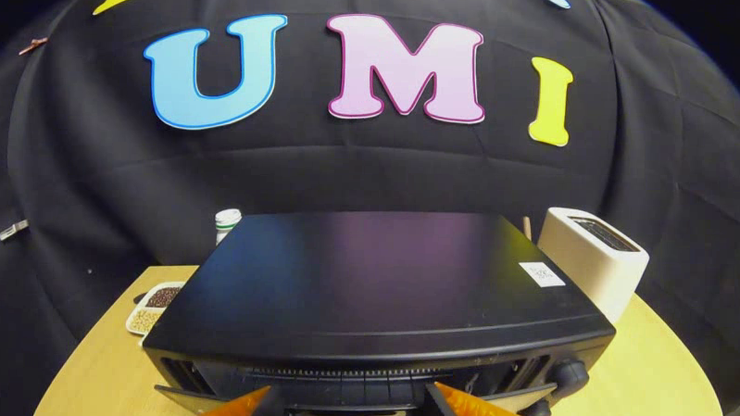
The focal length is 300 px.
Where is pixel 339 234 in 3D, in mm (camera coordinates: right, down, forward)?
(-28, 28, 281)

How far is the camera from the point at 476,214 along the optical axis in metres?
0.35

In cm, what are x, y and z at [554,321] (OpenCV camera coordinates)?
(12.5, 7.9, 16.2)

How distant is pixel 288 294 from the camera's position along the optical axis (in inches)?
7.47

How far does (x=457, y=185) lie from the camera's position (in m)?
0.73

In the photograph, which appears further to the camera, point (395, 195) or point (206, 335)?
point (395, 195)

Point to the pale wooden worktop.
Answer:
[99, 397]

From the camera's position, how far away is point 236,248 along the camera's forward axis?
25.2cm

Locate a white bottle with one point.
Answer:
(227, 221)

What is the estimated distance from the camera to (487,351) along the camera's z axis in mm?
140

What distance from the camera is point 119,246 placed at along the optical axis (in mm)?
635

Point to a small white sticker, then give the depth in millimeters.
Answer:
(541, 273), 221 millimeters

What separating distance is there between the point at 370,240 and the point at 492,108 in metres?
0.60

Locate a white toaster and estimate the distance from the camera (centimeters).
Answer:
(595,257), 37.6 centimeters

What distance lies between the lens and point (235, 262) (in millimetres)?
229

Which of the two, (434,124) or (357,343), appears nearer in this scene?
(357,343)

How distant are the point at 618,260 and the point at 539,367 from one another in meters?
0.33

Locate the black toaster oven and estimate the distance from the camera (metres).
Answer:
(377,294), 0.192 metres

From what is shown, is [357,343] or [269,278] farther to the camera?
[269,278]

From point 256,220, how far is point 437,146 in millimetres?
505

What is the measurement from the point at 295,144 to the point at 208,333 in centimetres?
56.5

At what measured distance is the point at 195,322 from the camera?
0.510 feet
